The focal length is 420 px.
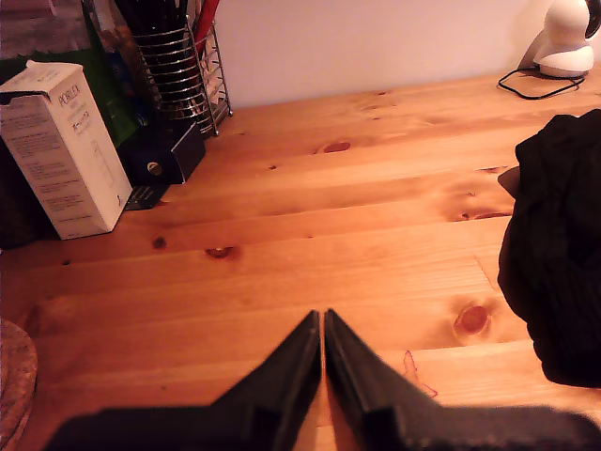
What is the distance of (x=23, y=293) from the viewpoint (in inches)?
15.88

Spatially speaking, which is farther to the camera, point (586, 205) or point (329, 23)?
point (329, 23)

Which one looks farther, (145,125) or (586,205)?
(145,125)

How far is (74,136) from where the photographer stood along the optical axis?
0.429 m

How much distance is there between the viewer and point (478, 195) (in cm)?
43.4

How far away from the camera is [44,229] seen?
0.485 meters

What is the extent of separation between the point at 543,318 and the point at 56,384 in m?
0.346

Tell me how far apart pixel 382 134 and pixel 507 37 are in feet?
1.063

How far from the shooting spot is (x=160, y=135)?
568 mm

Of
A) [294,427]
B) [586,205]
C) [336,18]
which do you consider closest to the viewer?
[294,427]

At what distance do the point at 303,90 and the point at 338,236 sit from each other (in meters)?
0.441

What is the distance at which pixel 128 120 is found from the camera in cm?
59.6

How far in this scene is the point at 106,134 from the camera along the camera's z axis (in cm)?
49.7

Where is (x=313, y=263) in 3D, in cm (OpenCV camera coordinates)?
(0.2, 2.6, 38.0)

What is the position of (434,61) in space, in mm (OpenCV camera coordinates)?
(213, -300, 740)

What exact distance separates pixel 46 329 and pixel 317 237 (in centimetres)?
24.7

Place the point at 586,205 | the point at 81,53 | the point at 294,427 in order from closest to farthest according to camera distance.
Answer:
the point at 294,427
the point at 586,205
the point at 81,53

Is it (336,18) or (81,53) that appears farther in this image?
(336,18)

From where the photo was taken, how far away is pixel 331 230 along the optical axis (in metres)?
0.419

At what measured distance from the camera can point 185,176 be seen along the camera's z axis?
1.823 feet

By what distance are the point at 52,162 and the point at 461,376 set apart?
1.357 feet

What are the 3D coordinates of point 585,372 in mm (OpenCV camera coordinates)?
(164, 83, 255)

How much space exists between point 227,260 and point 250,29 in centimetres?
47.1
